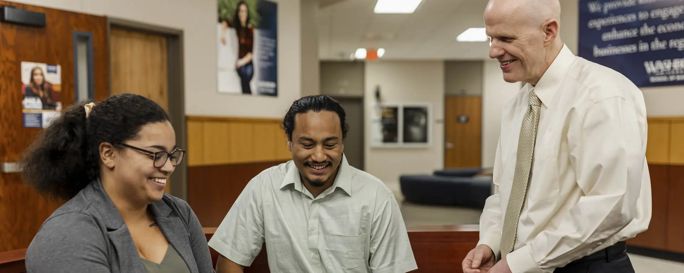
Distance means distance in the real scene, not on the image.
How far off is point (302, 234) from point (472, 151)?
9.81 metres

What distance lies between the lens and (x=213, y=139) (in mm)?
4859

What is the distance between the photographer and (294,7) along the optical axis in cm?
578

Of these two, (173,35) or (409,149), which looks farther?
(409,149)

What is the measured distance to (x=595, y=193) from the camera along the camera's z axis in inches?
45.5

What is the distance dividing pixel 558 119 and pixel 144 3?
13.2ft

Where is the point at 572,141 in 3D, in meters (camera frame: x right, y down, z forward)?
(0.60, 0.01, 1.20)

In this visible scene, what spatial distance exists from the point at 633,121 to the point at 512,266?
487 mm

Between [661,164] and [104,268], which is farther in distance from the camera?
[661,164]

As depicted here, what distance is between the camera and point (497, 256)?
1.48 meters

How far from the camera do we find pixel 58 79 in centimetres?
357

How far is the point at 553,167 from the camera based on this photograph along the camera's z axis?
1229 mm

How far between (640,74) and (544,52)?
3.85 metres

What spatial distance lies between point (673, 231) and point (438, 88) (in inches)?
284

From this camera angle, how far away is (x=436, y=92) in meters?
11.1

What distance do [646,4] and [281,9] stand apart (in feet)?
12.6

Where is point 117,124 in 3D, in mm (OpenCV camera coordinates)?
(-623, -35, 1269)

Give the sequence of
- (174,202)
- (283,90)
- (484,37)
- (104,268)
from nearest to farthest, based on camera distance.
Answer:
(104,268), (174,202), (283,90), (484,37)

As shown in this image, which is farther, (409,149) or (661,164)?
(409,149)

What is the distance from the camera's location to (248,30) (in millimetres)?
5223

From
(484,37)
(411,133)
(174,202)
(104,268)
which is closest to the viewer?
(104,268)

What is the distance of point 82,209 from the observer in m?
1.22

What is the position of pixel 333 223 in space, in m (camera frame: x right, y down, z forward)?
(-0.03, 0.33, 1.71)
